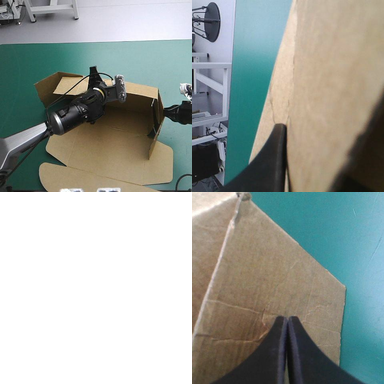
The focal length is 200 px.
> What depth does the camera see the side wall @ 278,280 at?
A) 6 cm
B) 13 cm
B)
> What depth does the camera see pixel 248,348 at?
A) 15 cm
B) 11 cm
B)
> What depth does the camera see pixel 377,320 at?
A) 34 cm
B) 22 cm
B)
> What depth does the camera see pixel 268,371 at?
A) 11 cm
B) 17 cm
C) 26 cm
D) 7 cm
D)
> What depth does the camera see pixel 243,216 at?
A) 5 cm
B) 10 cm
B)
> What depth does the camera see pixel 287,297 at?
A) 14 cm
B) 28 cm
A)
